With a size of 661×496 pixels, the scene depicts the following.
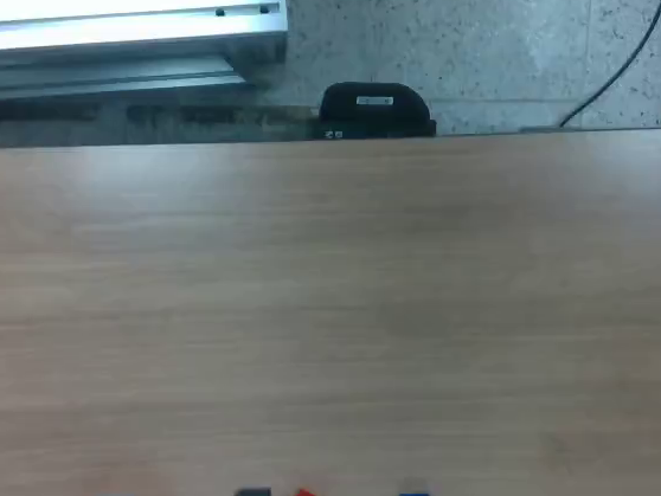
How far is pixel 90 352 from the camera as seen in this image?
1.932 ft

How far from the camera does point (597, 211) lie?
59.5 centimetres

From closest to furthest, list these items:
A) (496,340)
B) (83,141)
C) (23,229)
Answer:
(23,229), (496,340), (83,141)

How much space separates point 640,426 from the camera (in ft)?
2.07

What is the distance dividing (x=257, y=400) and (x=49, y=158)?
0.836 feet

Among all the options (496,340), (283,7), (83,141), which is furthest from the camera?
(83,141)

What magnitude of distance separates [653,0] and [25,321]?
119.2 cm

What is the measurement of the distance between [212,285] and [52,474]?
0.21 meters

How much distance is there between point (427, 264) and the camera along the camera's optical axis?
0.59m

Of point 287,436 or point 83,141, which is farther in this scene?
point 83,141

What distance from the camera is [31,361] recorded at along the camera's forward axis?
1.926 ft

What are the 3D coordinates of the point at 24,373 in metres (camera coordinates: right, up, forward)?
(-0.248, -0.102, 0.588)

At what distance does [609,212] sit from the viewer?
59.5 centimetres

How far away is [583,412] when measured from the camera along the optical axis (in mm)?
626

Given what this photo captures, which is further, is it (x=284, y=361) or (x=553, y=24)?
(x=553, y=24)

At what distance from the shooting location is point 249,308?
0.59 metres

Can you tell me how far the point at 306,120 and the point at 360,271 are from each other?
2.450 feet

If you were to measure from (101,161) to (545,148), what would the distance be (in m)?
0.35

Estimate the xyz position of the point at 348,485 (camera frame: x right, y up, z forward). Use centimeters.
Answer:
(1.6, -20.6, 62.4)

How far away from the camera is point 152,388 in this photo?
597 millimetres

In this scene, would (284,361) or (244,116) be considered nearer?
(284,361)

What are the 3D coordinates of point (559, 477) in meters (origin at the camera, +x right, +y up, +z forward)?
(0.200, -0.201, 0.635)

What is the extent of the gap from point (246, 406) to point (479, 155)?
28.1 centimetres
